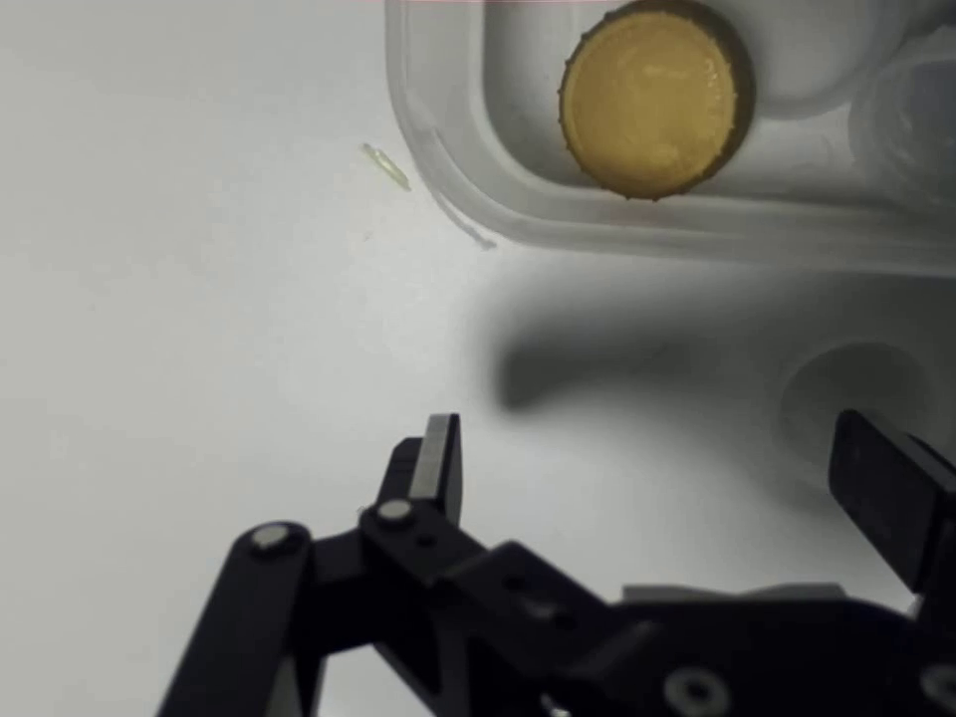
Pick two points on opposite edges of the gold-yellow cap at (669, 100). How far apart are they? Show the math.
Actual span: about 3.9 cm
Endpoints: (559, 100), (755, 100)
Apparent span = 755 - 559 = 196 px
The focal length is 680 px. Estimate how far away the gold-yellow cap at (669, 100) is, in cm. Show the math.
Distance from the camera = focal length * actual span / apparent span = 680 * 3.9 / 196 = 13.5 cm
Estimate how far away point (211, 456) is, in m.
0.202
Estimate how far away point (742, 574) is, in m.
0.186
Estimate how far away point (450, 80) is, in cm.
14.9
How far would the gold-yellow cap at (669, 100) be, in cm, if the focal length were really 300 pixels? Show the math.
Distance from the camera = focal length * actual span / apparent span = 300 * 3.9 / 196 = 6.0 cm
